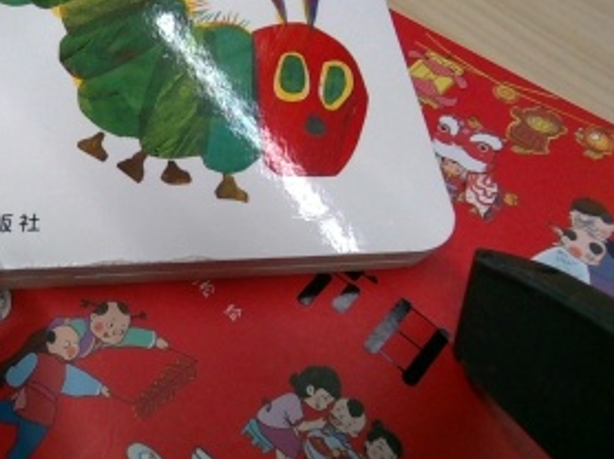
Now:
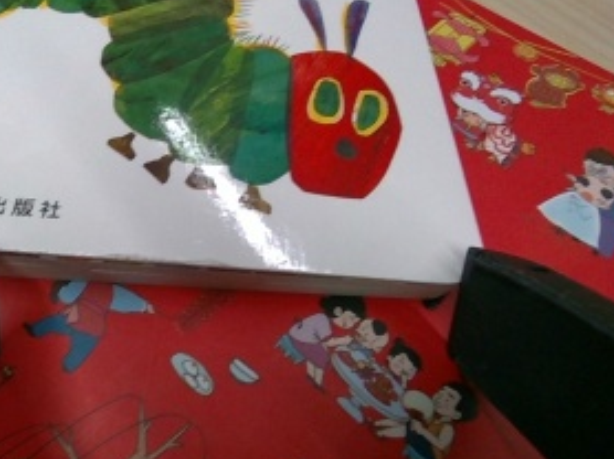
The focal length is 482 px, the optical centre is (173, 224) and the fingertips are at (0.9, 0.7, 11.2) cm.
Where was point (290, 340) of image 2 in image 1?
[258, 426]
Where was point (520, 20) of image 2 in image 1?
[498, 59]
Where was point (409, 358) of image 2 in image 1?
[389, 444]
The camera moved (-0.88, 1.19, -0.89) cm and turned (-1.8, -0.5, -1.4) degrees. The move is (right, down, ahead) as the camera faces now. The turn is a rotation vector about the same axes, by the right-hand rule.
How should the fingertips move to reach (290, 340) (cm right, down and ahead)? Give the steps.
Match in image 1: (258, 426)
Lens distortion: small
Corrected for the turn = (258, 426) rotated by (1.8, 0.5, 1.4) degrees = (257, 411)
Disparity in y = 411 - 340 = 71 px
Pixels from centre = 411 - 224 = 187 px
Depth = (focal length * move down - pixels from centre * move ahead) / disparity = (482 * 1.19 - 187 * (-0.89)) / 71 = (573.58 - (-166.43)) / 71 = 740.01 / 71 = 10.4 cm
Right of the camera = (x - centre x) * depth / focal length = (290 - 173) * 10.4 / 482 = 2.5 cm
Down from the camera = (y - centre y) * depth / focal length = (340 - 224) * 10.4 / 482 = 2.5 cm
From the fingertips = (right, down, depth) - fingertips = (2.5, 2.5, 10.4) - (0.9, 0.7, 11.2) = (1.6, 1.8, -0.8) cm
Would closing now pinch that exact spot? maybe
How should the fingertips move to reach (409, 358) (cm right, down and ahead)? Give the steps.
Match in image 1: (389, 444)
Lens distortion: small
Corrected for the turn = (389, 444) rotated by (1.8, 0.5, 1.4) degrees = (386, 432)
Disparity in y = 432 - 358 = 74 px
Pixels from centre = 432 - 224 = 208 px
Depth = (focal length * move down - pixels from centre * move ahead) / disparity = (482 * 1.19 - 208 * (-0.89)) / 74 = (573.58 - (-185.12)) / 74 = 758.7 / 74 = 10.3 cm
Right of the camera = (x - centre x) * depth / focal length = (409 - 173) * 10.3 / 482 = 5.0 cm
Down from the camera = (y - centre y) * depth / focal length = (358 - 224) * 10.3 / 482 = 2.9 cm
From the fingertips = (right, down, depth) - fingertips = (5.0, 2.9, 10.3) - (0.9, 0.7, 11.2) = (4.1, 2.2, -0.9) cm
Would closing now pinch that exact spot? no
